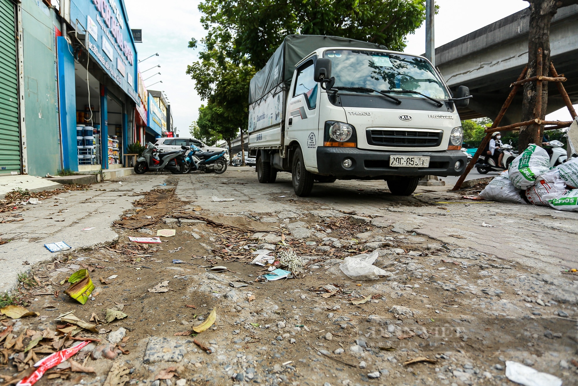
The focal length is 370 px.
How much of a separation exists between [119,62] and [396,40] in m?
10.4

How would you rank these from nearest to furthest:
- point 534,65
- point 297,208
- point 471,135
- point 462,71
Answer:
point 297,208
point 534,65
point 462,71
point 471,135

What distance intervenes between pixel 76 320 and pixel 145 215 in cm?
251

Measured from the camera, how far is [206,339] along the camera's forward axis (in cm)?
158

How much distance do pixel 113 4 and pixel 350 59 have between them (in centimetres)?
1161

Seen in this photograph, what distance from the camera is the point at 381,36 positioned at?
476 inches

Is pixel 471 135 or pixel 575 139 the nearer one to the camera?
pixel 575 139

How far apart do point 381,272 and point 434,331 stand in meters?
0.68

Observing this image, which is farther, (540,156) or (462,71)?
(462,71)

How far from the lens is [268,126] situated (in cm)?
751

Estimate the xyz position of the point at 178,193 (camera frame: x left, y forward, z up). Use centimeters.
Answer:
(188, 623, -1)

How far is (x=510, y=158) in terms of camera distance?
36.4ft

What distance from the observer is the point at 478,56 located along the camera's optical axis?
636 inches

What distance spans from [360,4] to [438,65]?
8.93m

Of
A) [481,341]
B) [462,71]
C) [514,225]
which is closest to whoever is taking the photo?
[481,341]

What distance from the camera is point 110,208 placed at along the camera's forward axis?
4.55m

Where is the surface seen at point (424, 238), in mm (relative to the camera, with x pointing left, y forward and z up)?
(-1088, 2930, -363)

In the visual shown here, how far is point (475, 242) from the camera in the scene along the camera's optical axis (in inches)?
107

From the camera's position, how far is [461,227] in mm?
3330

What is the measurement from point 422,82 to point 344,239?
3.28 metres

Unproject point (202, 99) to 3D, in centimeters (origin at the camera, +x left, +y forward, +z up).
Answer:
(524, 2225, 569)

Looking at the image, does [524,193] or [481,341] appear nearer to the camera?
[481,341]

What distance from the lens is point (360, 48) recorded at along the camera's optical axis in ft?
17.9
